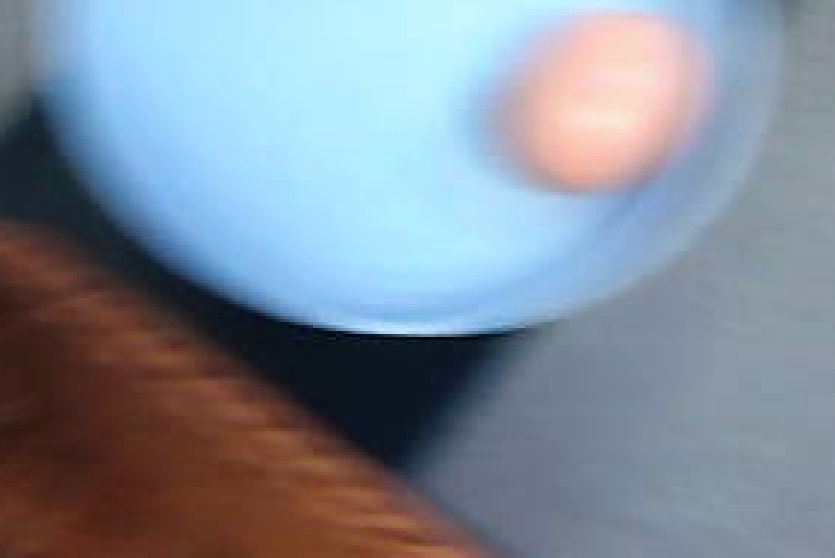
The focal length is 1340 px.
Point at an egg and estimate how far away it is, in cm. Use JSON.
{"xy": [606, 101], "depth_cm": 38.3}
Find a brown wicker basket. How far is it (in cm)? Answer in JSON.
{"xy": [28, 426], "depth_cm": 39.0}
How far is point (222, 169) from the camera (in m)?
0.413
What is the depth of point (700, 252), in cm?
40.8
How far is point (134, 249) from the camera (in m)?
0.414
